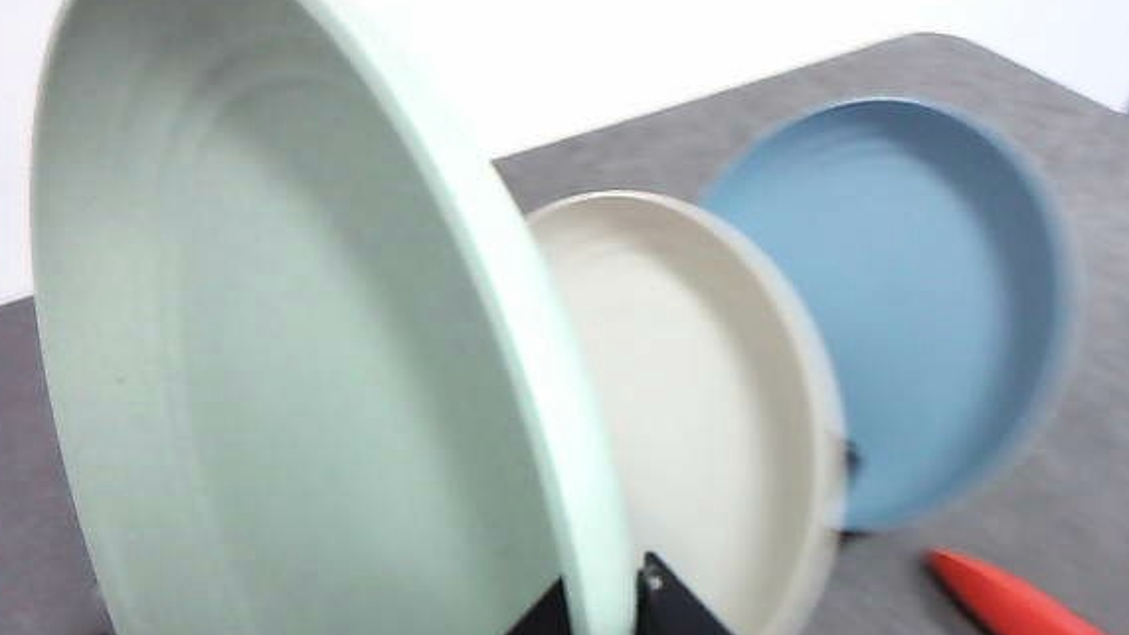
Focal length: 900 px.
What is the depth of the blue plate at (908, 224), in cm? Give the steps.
Physical size ≈ 18.2 cm
Opposite edges: (833, 108), (994, 465)
Apparent size = sqrt((994 - 833)^2 + (465 - 108)^2) = 392 px
Depth = focal length * physical size / apparent size = 900 * 18.2 / 392 = 41.8 cm
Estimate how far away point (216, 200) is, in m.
0.181
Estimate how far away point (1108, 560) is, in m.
0.464
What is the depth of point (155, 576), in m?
0.222
